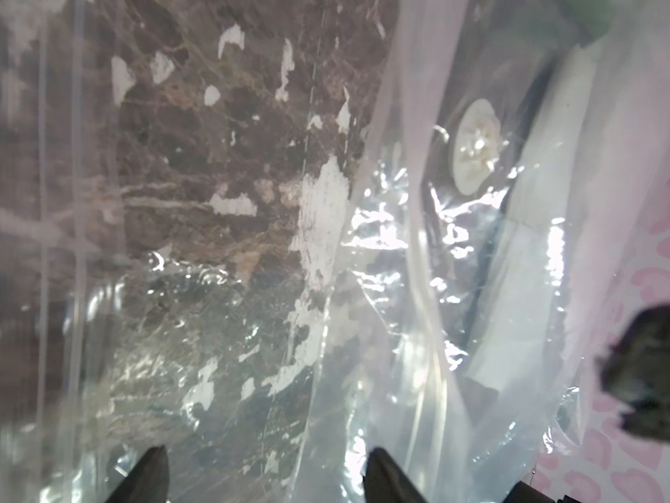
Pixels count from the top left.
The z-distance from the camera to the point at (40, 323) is 8.2 centimetres.
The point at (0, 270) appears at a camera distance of 7.4 centimetres.
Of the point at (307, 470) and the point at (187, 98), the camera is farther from the point at (307, 470).
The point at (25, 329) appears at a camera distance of 8.0 centimetres.
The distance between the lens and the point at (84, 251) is 8.8 centimetres.
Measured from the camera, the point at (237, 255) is 13.0 centimetres away.
